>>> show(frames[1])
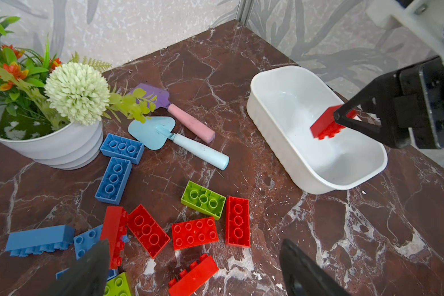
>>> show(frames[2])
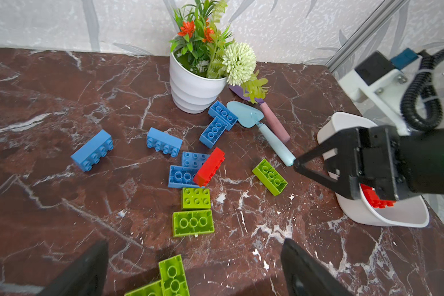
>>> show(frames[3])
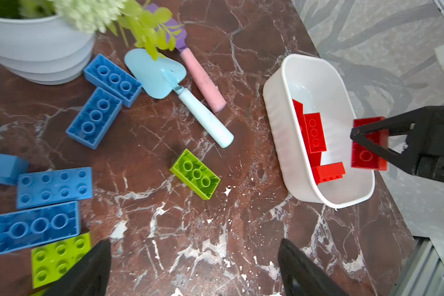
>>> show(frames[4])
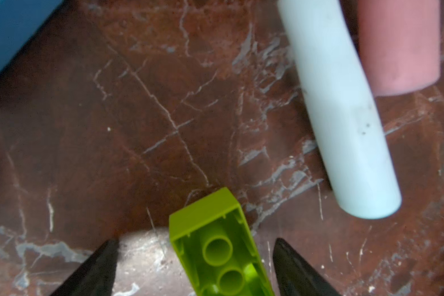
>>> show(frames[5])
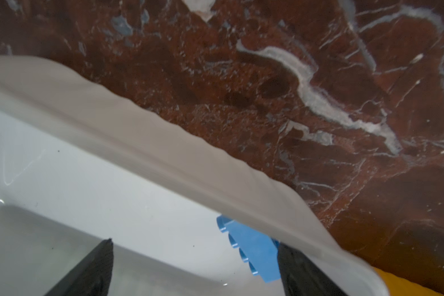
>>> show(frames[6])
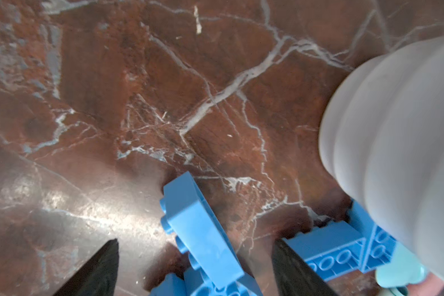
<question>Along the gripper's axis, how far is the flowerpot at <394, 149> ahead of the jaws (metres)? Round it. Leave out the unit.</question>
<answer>0.01</answer>
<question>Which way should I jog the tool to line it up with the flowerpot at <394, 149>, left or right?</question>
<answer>right</answer>
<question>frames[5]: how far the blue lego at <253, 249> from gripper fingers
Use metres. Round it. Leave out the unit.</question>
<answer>0.04</answer>
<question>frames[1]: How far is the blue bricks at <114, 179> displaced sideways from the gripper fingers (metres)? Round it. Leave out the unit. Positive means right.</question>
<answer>-0.12</answer>
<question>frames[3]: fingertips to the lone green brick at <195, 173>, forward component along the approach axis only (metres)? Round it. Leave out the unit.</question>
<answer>0.16</answer>
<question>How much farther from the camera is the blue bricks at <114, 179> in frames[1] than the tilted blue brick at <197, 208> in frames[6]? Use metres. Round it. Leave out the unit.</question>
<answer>0.21</answer>
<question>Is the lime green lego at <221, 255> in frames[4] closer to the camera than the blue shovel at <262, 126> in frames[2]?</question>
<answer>yep</answer>
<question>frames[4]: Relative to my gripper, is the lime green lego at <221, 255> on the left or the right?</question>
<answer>right</answer>
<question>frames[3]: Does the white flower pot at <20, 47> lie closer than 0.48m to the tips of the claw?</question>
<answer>yep</answer>
